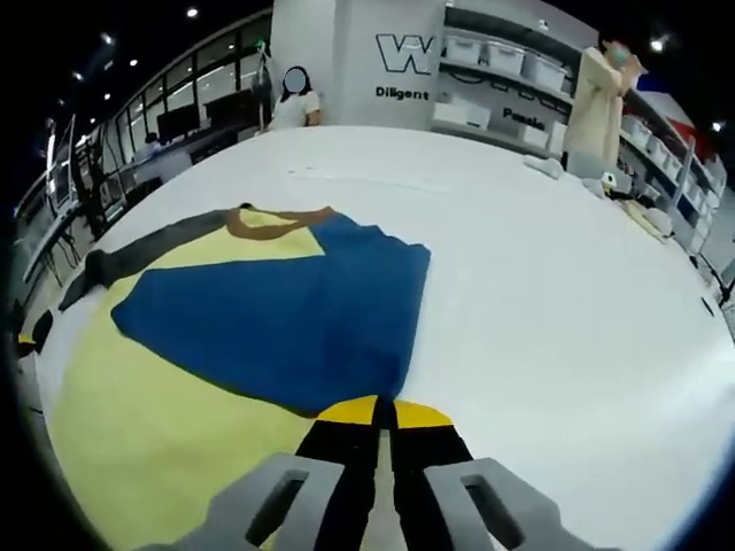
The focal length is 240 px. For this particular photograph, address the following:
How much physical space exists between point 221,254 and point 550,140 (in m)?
2.338

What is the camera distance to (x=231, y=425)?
9.9 cm

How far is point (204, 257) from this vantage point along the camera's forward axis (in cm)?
19.5

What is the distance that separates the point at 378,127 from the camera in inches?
30.16

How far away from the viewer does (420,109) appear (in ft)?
6.240

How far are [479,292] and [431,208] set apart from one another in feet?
0.461

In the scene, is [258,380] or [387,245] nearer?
[258,380]

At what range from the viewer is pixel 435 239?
235 mm

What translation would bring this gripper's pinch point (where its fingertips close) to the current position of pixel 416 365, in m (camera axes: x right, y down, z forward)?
(0.010, -0.008, 0.012)

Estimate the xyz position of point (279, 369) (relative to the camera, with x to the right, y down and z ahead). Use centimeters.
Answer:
(-5.8, 4.6, 12.4)

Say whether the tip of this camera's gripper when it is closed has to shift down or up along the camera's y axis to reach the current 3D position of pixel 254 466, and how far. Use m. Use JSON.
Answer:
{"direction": "down", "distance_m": 0.036}

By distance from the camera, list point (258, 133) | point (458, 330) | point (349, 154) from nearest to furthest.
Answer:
point (458, 330)
point (349, 154)
point (258, 133)

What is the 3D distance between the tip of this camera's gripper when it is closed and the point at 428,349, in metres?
0.032

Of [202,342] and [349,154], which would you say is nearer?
[202,342]

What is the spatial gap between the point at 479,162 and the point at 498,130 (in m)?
2.089

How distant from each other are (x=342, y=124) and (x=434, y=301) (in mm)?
2622

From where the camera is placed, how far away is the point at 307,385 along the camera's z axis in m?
0.120

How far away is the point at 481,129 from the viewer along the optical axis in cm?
147.1

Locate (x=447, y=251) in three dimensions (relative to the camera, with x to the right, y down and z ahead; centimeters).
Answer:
(6.2, -3.3, 22.0)

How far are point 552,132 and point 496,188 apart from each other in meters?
1.933

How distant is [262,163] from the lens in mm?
427

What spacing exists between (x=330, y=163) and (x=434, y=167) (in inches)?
7.75

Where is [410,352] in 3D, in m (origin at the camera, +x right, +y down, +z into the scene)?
(0.017, 0.038, 0.138)

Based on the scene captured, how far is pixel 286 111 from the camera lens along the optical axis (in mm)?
1554

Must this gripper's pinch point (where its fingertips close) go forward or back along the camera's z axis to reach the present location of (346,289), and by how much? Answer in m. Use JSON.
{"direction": "forward", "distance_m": 0.036}

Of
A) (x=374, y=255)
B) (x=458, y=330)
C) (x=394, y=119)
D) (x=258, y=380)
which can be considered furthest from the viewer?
(x=394, y=119)

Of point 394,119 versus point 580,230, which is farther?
point 394,119
